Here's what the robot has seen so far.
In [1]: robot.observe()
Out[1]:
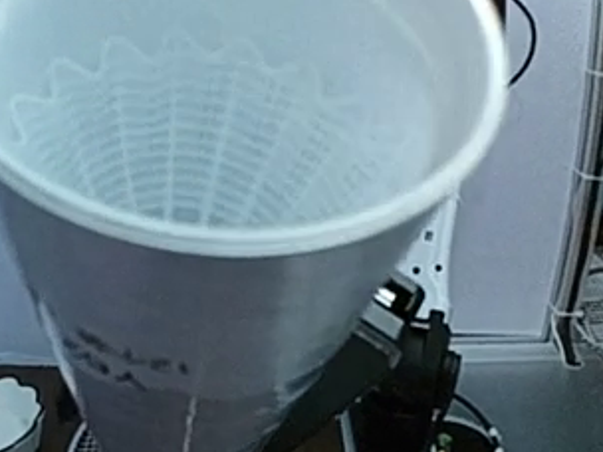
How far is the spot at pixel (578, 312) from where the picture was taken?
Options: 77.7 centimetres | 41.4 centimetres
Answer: 77.7 centimetres
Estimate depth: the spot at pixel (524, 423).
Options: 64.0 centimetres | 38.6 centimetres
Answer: 64.0 centimetres
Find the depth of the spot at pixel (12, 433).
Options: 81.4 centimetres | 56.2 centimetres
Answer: 56.2 centimetres
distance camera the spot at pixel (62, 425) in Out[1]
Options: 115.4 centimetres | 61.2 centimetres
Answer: 61.2 centimetres
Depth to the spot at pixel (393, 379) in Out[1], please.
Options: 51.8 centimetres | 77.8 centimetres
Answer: 51.8 centimetres
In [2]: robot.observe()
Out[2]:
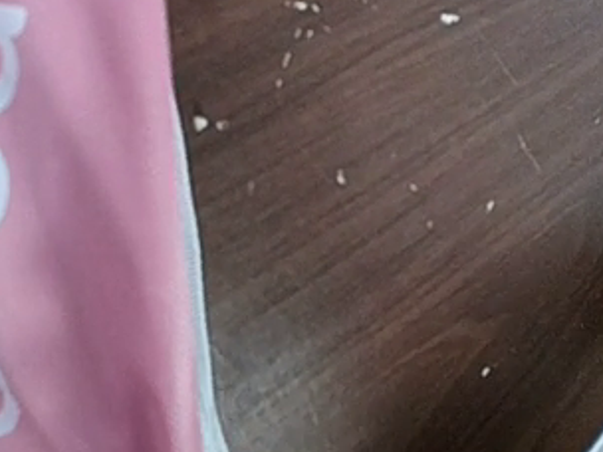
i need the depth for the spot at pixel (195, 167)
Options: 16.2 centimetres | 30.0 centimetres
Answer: 16.2 centimetres
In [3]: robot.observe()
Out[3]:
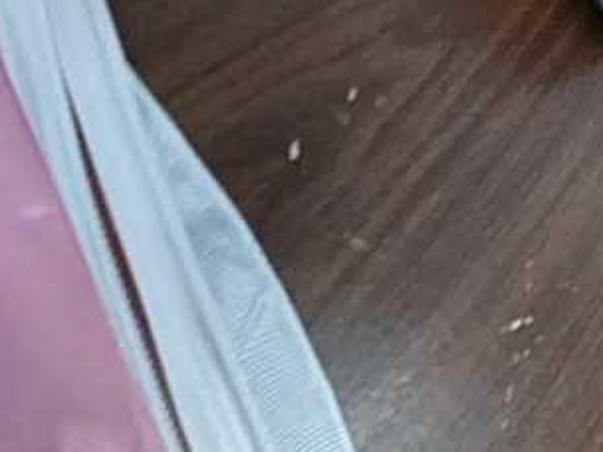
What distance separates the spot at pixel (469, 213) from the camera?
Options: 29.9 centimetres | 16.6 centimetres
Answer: 16.6 centimetres
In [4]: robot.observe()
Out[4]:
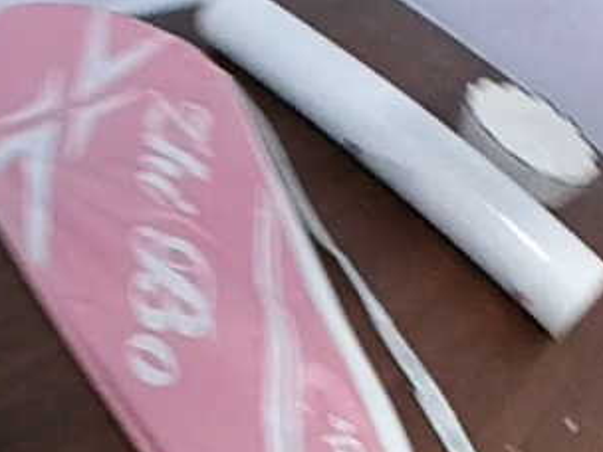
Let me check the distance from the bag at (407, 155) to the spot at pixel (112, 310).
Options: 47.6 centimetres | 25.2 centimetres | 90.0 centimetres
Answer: 25.2 centimetres
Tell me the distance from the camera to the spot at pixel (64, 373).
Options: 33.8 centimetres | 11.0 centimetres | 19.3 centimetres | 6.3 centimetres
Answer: 33.8 centimetres
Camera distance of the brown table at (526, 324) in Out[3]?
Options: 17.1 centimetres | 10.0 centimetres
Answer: 17.1 centimetres
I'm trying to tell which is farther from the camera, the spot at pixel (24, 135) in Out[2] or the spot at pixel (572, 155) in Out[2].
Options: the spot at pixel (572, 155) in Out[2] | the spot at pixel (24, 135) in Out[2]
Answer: the spot at pixel (572, 155) in Out[2]
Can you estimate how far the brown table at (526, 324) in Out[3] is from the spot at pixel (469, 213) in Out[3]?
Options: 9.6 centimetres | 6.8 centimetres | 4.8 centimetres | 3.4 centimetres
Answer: 3.4 centimetres
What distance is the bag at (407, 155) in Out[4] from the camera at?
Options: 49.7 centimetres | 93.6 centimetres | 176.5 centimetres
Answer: 49.7 centimetres
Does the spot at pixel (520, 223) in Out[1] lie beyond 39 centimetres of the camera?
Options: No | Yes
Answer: Yes
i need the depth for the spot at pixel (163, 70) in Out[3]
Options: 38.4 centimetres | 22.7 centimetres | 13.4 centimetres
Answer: 13.4 centimetres
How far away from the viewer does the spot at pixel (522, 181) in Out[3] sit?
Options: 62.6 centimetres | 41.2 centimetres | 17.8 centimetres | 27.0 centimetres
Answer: 17.8 centimetres
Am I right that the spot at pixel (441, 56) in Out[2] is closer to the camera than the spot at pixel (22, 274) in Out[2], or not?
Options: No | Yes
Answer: No
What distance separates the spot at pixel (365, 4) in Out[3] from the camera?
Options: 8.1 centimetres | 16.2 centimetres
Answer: 16.2 centimetres
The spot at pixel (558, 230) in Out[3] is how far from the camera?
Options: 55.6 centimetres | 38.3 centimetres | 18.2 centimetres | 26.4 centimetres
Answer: 18.2 centimetres
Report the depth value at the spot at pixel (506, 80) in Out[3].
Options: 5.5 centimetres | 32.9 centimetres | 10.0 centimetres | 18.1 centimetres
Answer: 18.1 centimetres
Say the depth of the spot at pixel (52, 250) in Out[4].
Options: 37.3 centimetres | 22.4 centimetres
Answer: 37.3 centimetres
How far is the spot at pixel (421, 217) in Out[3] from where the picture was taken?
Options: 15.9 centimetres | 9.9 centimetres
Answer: 15.9 centimetres
